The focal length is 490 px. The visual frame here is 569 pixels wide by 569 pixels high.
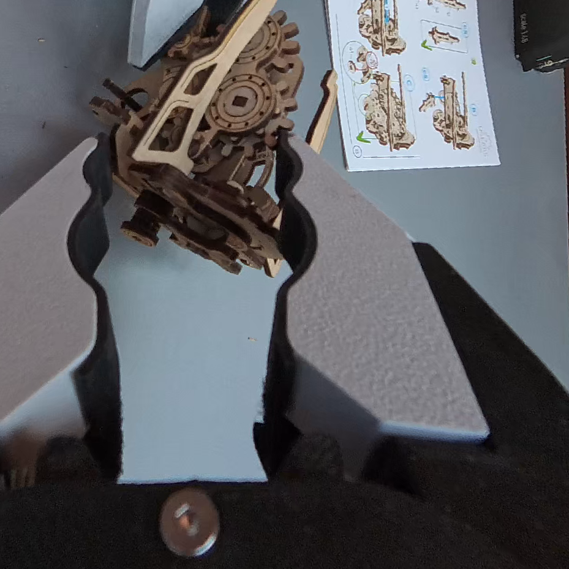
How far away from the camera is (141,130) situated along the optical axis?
11.7 centimetres

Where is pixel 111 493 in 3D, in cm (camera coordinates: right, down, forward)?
(-1.9, 2.1, 5.6)

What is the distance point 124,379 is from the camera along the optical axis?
0.582 feet

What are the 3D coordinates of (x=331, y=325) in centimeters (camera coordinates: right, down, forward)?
(0.6, 0.5, 8.2)

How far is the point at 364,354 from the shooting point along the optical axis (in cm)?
7.9

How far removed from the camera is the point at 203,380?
0.20 metres

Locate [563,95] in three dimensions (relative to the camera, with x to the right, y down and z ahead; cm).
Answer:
(21.0, -15.1, 40.2)

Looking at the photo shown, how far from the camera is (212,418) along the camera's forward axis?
202 mm

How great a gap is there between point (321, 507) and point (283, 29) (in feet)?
0.43

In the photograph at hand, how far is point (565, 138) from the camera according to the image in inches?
15.82

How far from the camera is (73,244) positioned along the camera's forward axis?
0.09m

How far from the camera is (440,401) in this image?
0.246 feet

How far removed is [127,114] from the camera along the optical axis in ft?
0.42
